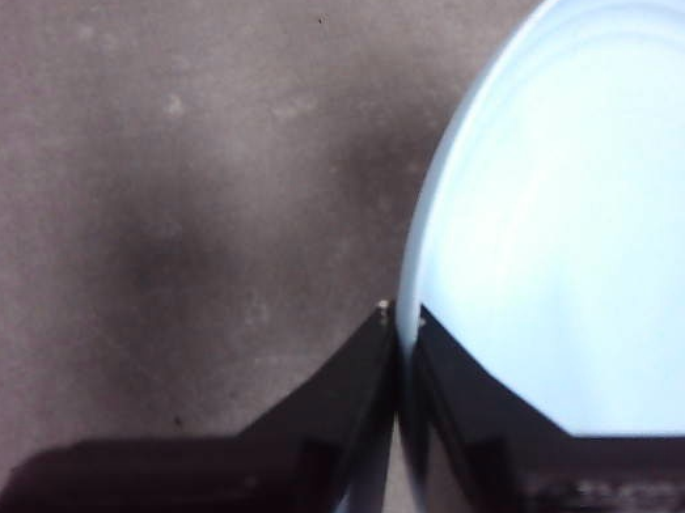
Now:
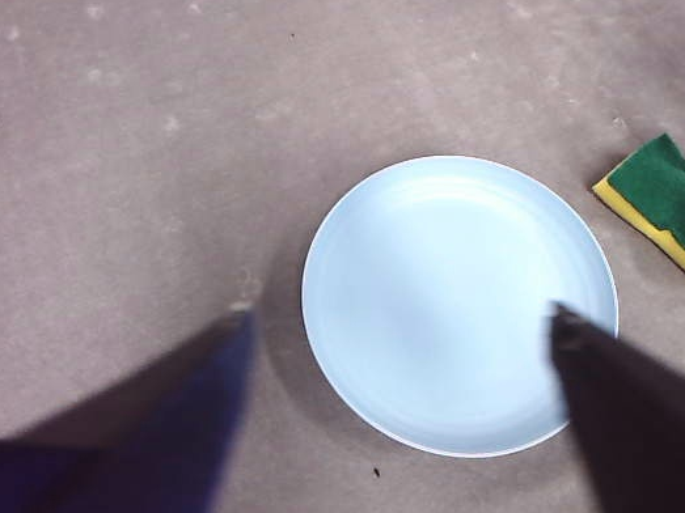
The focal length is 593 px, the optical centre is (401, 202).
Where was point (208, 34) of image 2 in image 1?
[224, 6]
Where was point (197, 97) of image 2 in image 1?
[207, 78]
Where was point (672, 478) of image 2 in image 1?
on the gripper
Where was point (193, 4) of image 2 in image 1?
out of view
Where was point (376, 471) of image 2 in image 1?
out of view
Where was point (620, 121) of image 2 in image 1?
hidden
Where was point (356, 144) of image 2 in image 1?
[385, 158]
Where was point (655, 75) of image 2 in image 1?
out of view
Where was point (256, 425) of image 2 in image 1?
on the gripper
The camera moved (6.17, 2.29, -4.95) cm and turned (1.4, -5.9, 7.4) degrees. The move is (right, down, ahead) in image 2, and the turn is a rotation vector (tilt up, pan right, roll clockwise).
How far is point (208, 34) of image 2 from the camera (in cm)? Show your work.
In image 1: (224, 6)
Lens distortion: small
With the camera's turn undone = (224, 6) rotated by (-1.4, 5.9, -7.4) degrees = (268, 47)
Disparity in x = 268 − 208 = 60 px
Pixels from centre = 268 − 401 = -133 px
Depth = (focal length × move right − pixels from centre × move ahead) ÷ disparity = (593 × 6.17 − (-133) × (-4.95)) ÷ 60 = (3658.81 − 658.35) ÷ 60 = 3000.46 ÷ 60 = 50.0 cm
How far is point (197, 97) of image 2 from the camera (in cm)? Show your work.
In image 1: (207, 78)
Lens distortion: small
With the camera's turn undone = (207, 78) rotated by (-1.4, 5.9, -7.4) degrees = (260, 118)
Disparity in x = 260 − 197 = 63 px
Pixels from centre = 260 − 401 = -141 px
Depth = (focal length × move right − pixels from centre × move ahead) ÷ disparity = (593 × 6.17 − (-141) × (-4.95)) ÷ 63 = (3658.81 − 697.95) ÷ 63 = 2960.86 ÷ 63 = 47.0 cm
